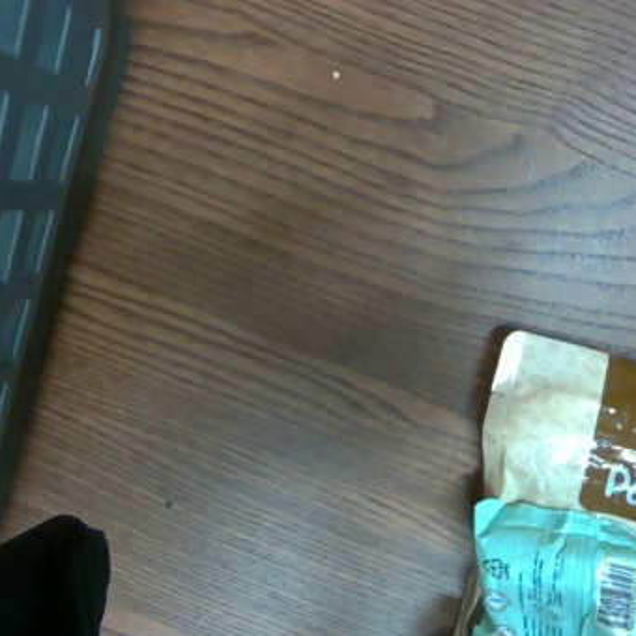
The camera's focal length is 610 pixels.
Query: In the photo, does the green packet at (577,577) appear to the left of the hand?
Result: No.
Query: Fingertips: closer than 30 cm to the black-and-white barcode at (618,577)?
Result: Yes.
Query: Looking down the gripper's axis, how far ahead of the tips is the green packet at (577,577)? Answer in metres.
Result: 0.10 m.
